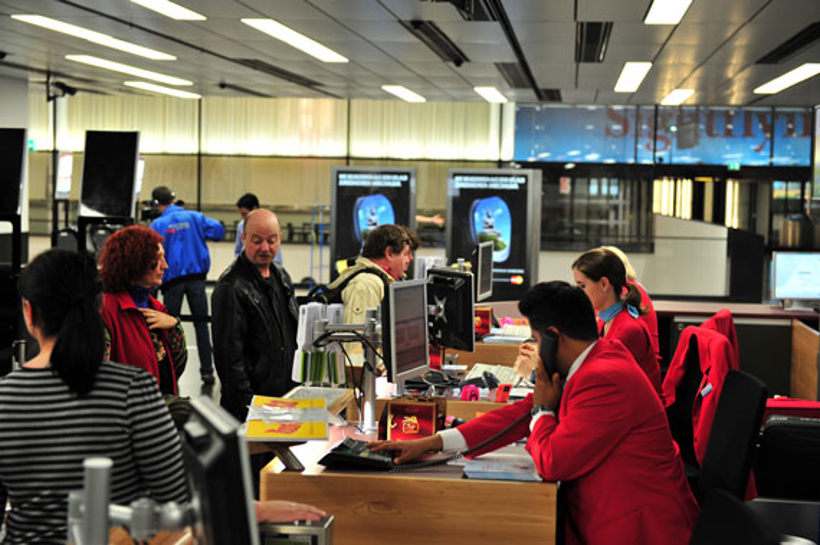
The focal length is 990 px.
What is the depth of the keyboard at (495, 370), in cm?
513.7
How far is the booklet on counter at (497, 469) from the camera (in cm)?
306.1
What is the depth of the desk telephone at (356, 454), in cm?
304.5
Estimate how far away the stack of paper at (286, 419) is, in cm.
291.8
